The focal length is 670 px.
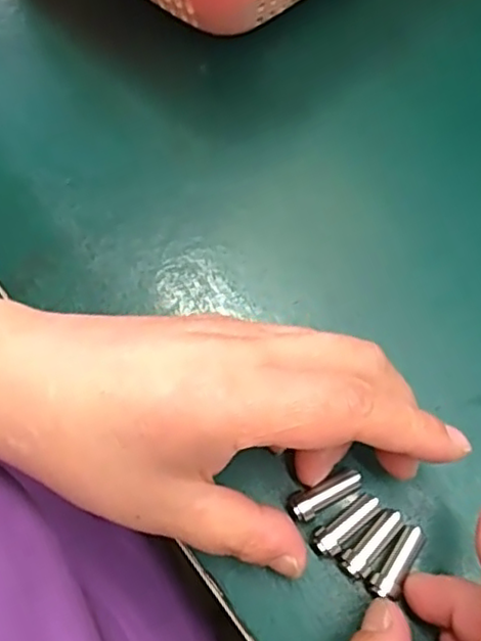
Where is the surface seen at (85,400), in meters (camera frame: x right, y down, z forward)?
(-0.044, 0.023, 0.193)

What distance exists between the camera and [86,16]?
32.3 cm

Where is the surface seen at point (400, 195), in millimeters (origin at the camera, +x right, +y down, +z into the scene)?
(69, -53, 286)

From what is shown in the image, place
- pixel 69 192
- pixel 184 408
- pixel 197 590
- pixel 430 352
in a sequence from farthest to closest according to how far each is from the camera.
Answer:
1. pixel 197 590
2. pixel 69 192
3. pixel 430 352
4. pixel 184 408

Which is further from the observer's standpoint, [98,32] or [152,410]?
[98,32]

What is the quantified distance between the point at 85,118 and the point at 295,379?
17.9cm

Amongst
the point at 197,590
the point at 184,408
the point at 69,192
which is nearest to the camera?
the point at 184,408

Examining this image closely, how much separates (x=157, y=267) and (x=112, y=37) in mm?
118

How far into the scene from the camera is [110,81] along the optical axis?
0.31 m

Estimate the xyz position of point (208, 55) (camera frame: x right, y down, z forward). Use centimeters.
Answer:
(-1.5, -12.3, 31.5)

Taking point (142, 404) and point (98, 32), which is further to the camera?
point (98, 32)

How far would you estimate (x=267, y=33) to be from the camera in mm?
309

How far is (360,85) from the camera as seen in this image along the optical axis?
0.30 meters

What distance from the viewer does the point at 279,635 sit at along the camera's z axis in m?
0.23

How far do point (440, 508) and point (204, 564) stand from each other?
8.9 centimetres

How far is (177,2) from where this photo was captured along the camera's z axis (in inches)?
11.51

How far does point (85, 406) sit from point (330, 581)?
0.11 m

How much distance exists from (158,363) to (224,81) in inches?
6.73

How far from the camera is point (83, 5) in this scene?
32.5 cm

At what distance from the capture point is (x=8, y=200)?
29.0cm

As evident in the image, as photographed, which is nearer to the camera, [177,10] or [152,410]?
[152,410]

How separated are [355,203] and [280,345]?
0.11 meters

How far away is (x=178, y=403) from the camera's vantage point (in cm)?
18.7
